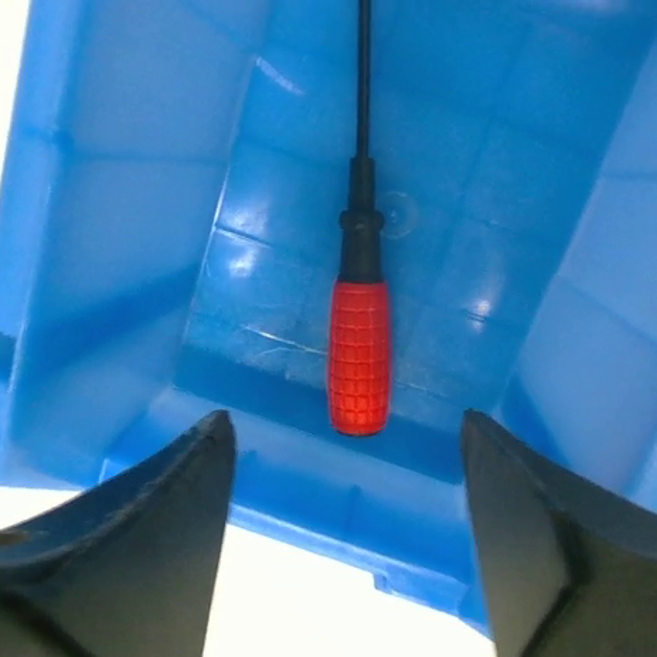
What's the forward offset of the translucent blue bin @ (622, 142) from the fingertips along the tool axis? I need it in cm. 10.3
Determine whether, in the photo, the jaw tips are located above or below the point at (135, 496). above
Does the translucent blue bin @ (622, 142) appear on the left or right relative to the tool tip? right
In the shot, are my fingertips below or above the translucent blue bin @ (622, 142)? below
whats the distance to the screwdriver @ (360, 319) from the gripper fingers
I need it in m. 0.075
